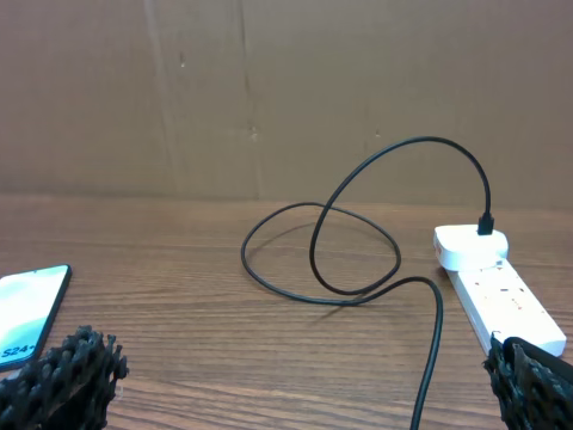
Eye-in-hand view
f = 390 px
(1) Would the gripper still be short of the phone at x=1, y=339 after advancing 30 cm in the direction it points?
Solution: No.
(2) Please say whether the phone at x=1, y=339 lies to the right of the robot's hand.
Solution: No.
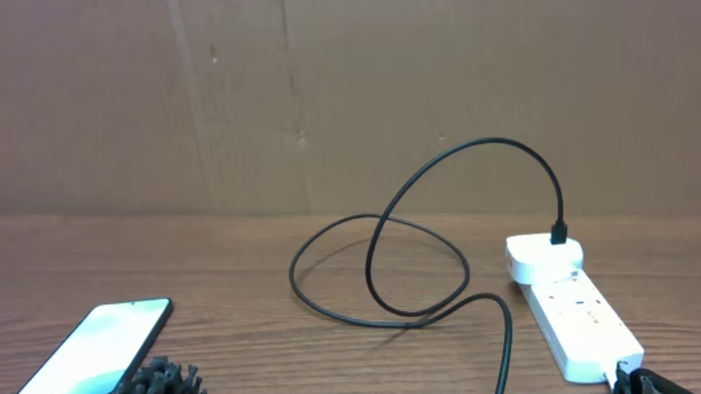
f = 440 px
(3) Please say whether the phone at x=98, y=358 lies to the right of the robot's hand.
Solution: No.
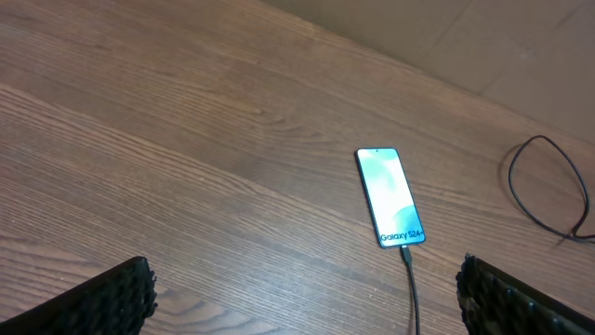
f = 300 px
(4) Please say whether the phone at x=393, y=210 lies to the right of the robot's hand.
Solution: Yes.
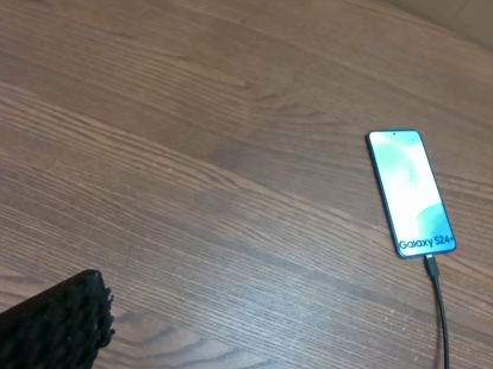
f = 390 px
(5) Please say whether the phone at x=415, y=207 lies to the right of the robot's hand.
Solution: Yes.
